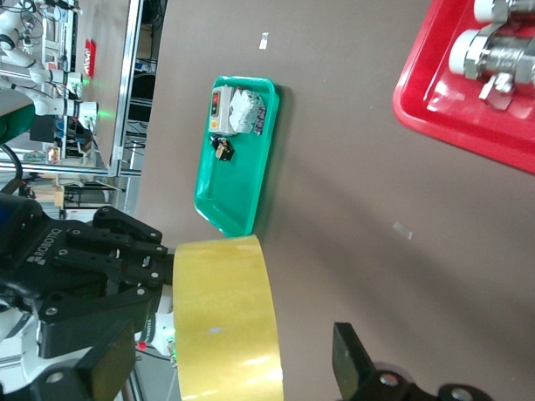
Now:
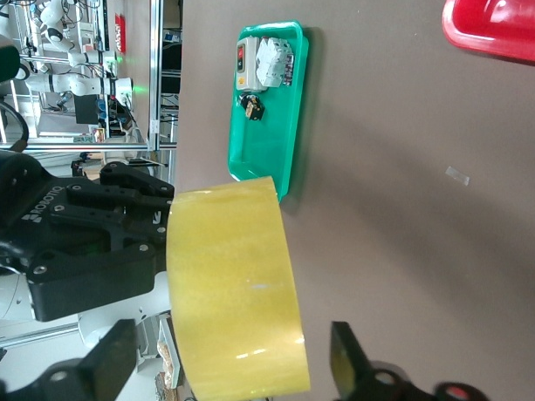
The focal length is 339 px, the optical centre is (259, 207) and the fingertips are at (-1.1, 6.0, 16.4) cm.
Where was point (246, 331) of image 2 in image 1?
[236, 370]
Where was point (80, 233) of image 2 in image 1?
[82, 275]
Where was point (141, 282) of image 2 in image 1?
[137, 323]
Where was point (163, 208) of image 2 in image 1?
[154, 254]
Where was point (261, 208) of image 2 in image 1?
[251, 266]
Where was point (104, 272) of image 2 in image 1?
[107, 313]
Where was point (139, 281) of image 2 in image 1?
[135, 322]
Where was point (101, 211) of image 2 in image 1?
[101, 256]
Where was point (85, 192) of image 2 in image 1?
[83, 236]
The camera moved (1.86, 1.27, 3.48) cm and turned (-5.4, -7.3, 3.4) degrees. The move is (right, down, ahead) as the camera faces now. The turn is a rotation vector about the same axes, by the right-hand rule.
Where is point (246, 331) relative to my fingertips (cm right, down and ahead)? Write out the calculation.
Match in image 1: (236, 370)
Lens distortion: small
With the camera's turn undone = (236, 370) rotated by (5.4, 7.3, -3.4) degrees = (288, 332)
Disparity in x = 288 - 246 = 42 px
Pixels from centre = 288 - 259 = 29 px
Depth = (focal length * move right - pixels from centre * move ahead) / disparity = (339 * 1.86 - 29 * 3.48) / 42 = (630.54 - 100.92) / 42 = 529.62 / 42 = 12.6 cm
Right of the camera = (x - centre x) * depth / focal length = (246 - 259) * 12.6 / 339 = -0.5 cm
Down from the camera = (y - centre y) * depth / focal length = (331 - 207) * 12.6 / 339 = 4.6 cm
Offset = (right, down, depth) - fingertips = (-0.5, 4.6, 12.6) - (-1.1, 6.0, 16.4) = (0.6, -1.4, -3.8) cm
Between the fingers? maybe
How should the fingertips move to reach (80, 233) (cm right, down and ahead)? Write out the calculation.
Match in image 1: (82, 275)
Lens distortion: small
With the camera's turn undone = (82, 275) rotated by (5.4, 7.3, -3.4) degrees = (139, 248)
Disparity in x = 139 - 80 = 59 px
Pixels from centre = 139 - 259 = -120 px
Depth = (focal length * move right - pixels from centre * move ahead) / disparity = (339 * 1.86 - (-120) * 3.48) / 59 = (630.54 - (-417.6)) / 59 = 1048.14 / 59 = 17.8 cm
Right of the camera = (x - centre x) * depth / focal length = (80 - 259) * 17.8 / 339 = -9.4 cm
Down from the camera = (y - centre y) * depth / focal length = (233 - 207) * 17.8 / 339 = 1.4 cm
Offset = (right, down, depth) - fingertips = (-9.4, 1.4, 17.8) - (-1.1, 6.0, 16.4) = (-8.3, -4.6, 1.4) cm
Between the fingers? no
